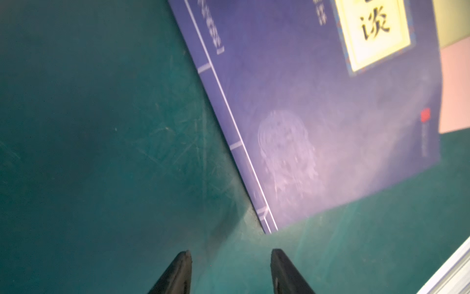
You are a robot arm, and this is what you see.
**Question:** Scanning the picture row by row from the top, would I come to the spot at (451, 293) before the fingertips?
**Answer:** No.

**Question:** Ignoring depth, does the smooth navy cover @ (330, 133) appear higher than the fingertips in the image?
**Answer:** Yes.

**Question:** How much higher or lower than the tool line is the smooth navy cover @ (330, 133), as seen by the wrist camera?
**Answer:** Estimate: 4.7 cm up.

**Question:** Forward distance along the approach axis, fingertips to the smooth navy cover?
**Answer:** Looks like 4.2 cm.

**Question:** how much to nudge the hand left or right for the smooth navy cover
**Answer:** I'd say 6.6 cm to the right.

